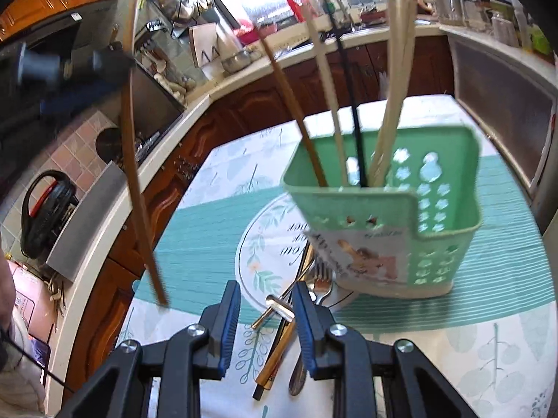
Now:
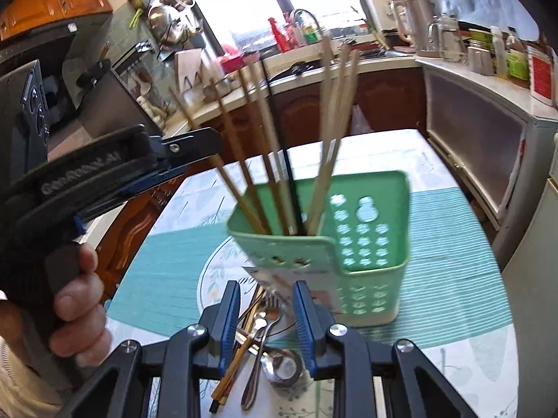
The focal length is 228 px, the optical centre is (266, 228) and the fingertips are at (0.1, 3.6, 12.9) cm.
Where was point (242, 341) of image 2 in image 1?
[291, 318]
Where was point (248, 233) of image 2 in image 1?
[313, 187]
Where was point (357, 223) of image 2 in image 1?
[418, 183]
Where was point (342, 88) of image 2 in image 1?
[405, 38]
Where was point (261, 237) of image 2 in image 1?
[327, 193]
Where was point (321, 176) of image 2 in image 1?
[389, 126]
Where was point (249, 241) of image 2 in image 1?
[311, 199]
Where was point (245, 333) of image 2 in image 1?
[292, 308]
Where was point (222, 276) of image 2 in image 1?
[263, 247]
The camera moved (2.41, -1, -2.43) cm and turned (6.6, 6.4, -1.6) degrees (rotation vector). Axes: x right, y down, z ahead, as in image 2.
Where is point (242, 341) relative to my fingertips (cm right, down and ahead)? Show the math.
In image 1: (291, 318)
Lens distortion: too large to triangulate
Depth by eye ≈ 23.7 cm
Right of the camera ≈ -2.7 cm
Down from the camera ≈ 13.0 cm
Offset = (right, down, depth) − fingertips = (-2.7, 13.0, 23.7) − (0.1, 3.6, 12.9) = (-2.8, 9.4, 10.8) cm
Between the fingers? no
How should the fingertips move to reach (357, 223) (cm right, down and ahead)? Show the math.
In image 1: (418, 183)
Lens distortion: too large to triangulate
Depth by eye ≈ 18.7 cm
Right of the camera ≈ 7.9 cm
Down from the camera ≈ -0.4 cm
Offset = (right, down, depth) − fingertips = (7.9, -0.4, 18.7) − (0.1, 3.6, 12.9) = (7.8, -4.0, 5.8) cm
Between the fingers? no
